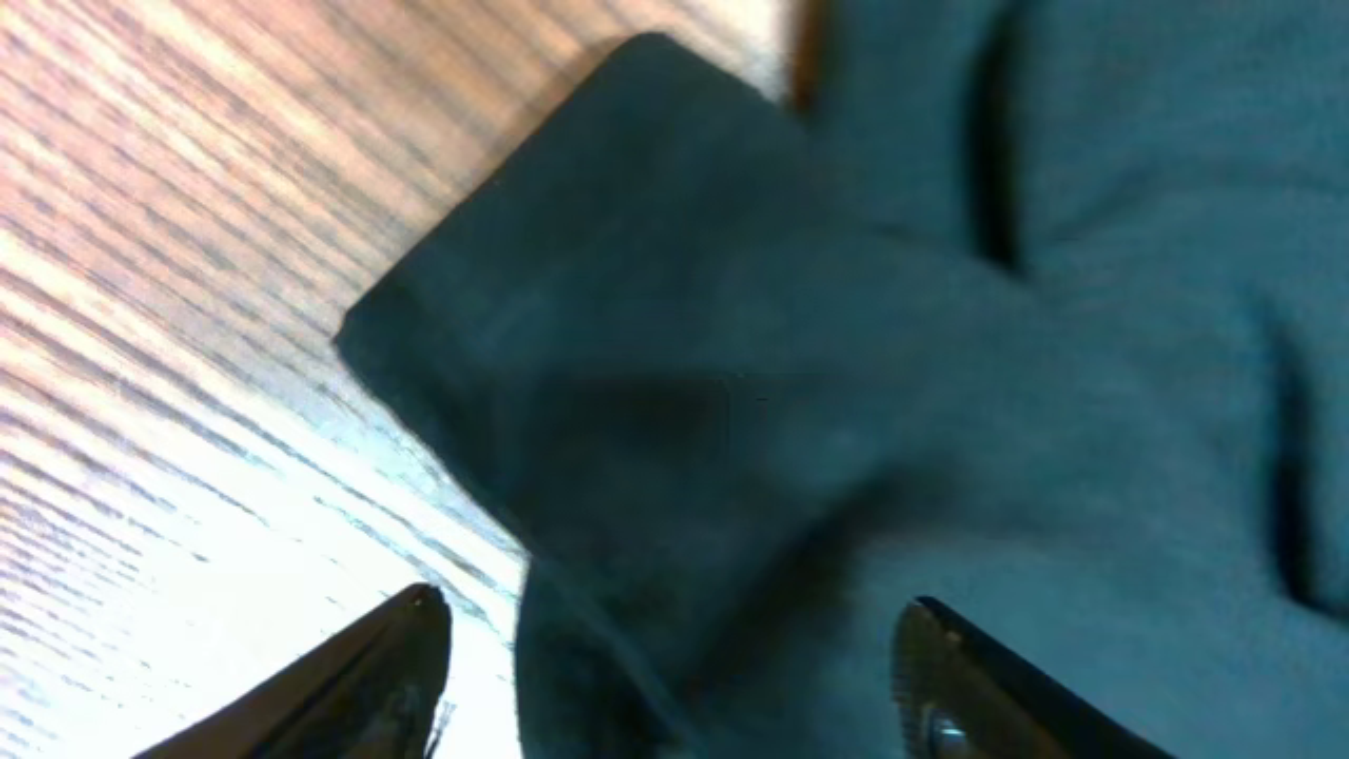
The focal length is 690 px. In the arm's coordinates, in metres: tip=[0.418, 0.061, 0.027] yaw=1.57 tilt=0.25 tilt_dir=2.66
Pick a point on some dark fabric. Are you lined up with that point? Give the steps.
Dark fabric: pixel (877, 351)
Going straight down, the gripper lands at: (649, 516)
Error right in the image: about 0.042 m
Error up in the image: about 0.031 m
Image right, in the arm's axes = (cos(yaw), sin(yaw)) = (cos(1.57), sin(1.57)) = (0.001, 1.000)
Image up, in the arm's axes = (-sin(yaw), cos(yaw)) = (-1.000, 0.001)
Move = error right * image right + error up * image up = 0.042 * (0.001, 1.000) + 0.031 * (-1.000, 0.001) = (-0.031, 0.042) m
New position = tip + move = (0.418, 0.061) + (-0.031, 0.042) = (0.387, 0.103) m
Length of the move = sqrt((-0.031)^2 + 0.042^2) = 0.052 m
Lined up (within 0.02 m)? 0.052 >= 0.02, so no
